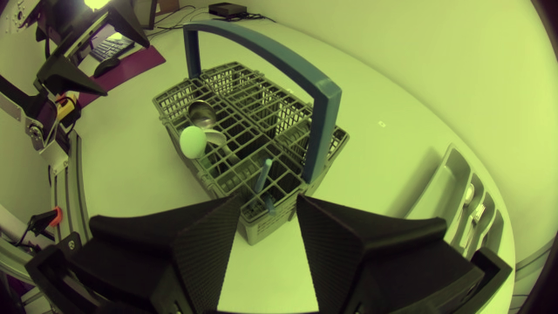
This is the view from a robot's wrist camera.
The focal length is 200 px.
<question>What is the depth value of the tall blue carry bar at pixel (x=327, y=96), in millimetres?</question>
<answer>107 millimetres</answer>
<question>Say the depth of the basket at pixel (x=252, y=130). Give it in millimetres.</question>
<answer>205 millimetres</answer>
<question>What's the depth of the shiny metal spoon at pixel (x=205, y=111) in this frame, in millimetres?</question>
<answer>197 millimetres</answer>
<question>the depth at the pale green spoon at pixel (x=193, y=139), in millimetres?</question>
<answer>138 millimetres</answer>
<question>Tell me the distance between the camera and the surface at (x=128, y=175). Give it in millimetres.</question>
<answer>285 millimetres</answer>
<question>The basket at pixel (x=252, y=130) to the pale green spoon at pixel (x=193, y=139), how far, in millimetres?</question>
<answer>78 millimetres</answer>
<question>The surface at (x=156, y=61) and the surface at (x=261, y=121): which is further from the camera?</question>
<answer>The surface at (x=156, y=61)</answer>
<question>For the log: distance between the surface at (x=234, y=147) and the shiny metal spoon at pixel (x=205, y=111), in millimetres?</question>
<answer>49 millimetres</answer>
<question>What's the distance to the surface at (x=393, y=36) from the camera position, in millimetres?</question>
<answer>478 millimetres</answer>
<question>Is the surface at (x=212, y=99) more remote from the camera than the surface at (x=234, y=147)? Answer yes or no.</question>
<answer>Yes</answer>
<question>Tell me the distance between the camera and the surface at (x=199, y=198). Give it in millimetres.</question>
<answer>276 millimetres</answer>
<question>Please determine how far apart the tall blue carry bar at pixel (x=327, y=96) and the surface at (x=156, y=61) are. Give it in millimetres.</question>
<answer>655 millimetres</answer>
